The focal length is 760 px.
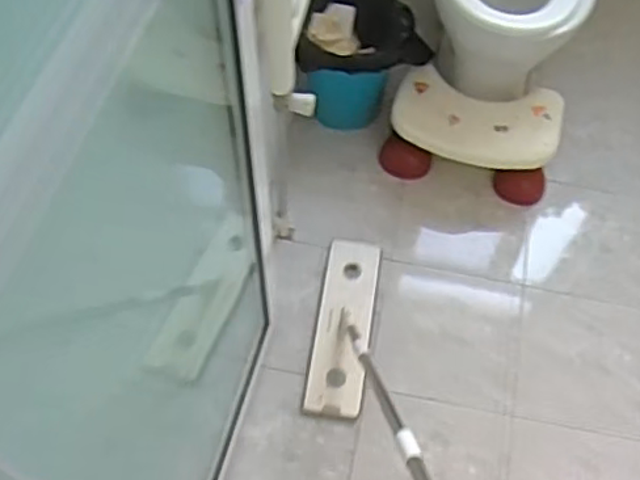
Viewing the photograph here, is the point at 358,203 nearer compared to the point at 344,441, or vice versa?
the point at 344,441

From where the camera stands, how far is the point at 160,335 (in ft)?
4.996

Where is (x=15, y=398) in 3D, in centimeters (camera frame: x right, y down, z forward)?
(-53.8, 28.0, 138.7)

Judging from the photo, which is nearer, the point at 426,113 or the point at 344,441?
the point at 344,441

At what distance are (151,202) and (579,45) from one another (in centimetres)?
113.8

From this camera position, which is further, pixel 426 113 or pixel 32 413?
pixel 426 113

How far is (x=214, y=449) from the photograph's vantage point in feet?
4.478

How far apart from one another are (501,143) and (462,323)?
39.3cm

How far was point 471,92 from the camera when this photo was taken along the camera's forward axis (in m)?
1.683

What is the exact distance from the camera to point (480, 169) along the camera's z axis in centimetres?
166.0

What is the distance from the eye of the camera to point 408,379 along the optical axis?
1.449 metres

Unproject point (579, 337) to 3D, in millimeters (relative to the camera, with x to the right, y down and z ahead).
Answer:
(516, 195, 1481)

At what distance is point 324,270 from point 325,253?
0.138 feet

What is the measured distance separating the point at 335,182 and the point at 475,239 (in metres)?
0.329

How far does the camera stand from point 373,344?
1.473 meters

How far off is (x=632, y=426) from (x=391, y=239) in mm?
592

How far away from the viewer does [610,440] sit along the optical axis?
1388mm

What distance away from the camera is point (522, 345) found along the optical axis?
58.31 inches

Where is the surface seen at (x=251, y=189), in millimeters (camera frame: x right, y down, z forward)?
(-95, -71, 1071)

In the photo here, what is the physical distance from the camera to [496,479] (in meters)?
1.358

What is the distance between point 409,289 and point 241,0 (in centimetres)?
85.5
